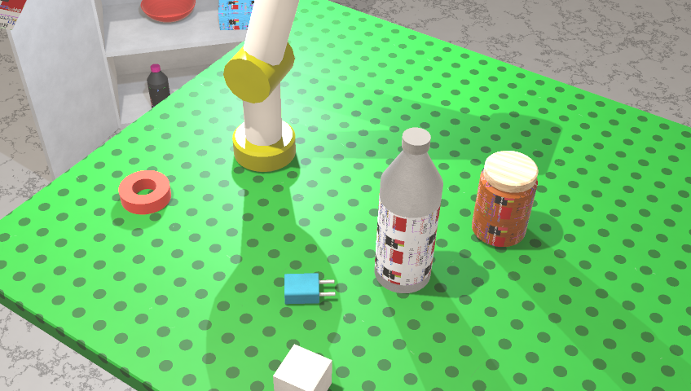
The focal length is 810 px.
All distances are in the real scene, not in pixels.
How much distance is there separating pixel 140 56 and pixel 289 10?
1.925 m

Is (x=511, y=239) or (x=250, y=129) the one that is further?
(x=250, y=129)

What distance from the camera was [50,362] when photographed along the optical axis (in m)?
1.955

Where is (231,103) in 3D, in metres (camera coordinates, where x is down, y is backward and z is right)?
(-0.142, -1.245, -0.174)

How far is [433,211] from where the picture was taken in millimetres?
897

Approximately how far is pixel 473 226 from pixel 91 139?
1.743 metres

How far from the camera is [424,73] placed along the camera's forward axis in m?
1.312

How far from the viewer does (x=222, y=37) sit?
248.7cm

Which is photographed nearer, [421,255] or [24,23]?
[421,255]

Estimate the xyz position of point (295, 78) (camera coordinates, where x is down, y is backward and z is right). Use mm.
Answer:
(-186, -1295, -80)

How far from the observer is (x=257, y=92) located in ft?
3.409

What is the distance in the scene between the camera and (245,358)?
0.905 metres

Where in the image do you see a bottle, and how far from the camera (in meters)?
(408,216), 0.888 meters

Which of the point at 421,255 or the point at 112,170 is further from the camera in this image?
the point at 112,170

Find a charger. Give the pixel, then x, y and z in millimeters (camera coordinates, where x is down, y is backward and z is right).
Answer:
(304,288), at (109, -953, -48)

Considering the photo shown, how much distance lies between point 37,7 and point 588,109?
1494mm

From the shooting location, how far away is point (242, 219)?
1.063m

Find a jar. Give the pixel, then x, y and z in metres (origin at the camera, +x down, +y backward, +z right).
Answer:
(504,198), at (0.003, -0.972, 0.191)

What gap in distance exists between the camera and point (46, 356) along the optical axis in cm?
196.9

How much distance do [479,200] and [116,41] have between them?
175.4cm
